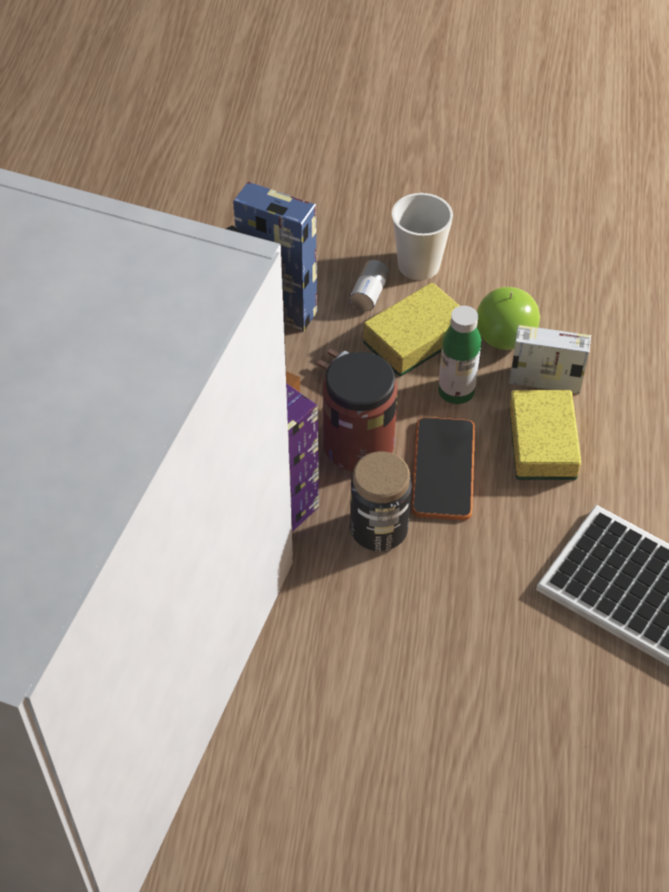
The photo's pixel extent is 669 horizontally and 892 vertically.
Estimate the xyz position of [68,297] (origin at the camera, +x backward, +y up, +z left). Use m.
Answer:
(-1.150, 0.121, 0.216)

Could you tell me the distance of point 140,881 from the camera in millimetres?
1333

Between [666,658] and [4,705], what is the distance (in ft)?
2.58

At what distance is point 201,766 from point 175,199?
2.711 ft

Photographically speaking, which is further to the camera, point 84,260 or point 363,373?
point 363,373

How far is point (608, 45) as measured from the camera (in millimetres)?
2119

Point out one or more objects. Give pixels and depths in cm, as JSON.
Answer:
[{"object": "sponge", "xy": [410, 328], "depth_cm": 172.2}, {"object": "phone", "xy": [443, 469], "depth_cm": 163.0}]

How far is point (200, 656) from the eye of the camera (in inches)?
51.48

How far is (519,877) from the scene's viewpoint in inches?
53.03

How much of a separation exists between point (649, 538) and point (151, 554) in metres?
0.68

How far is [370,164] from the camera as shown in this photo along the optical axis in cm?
195.8

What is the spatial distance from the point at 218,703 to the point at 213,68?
41.42 inches

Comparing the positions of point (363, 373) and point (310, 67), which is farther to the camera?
point (310, 67)

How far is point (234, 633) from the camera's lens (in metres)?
1.41

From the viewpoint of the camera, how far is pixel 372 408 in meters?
1.55

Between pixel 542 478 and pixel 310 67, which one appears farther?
pixel 310 67

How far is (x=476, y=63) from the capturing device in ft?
6.87

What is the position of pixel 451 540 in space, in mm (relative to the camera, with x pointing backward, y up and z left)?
(-1580, -105, -131)
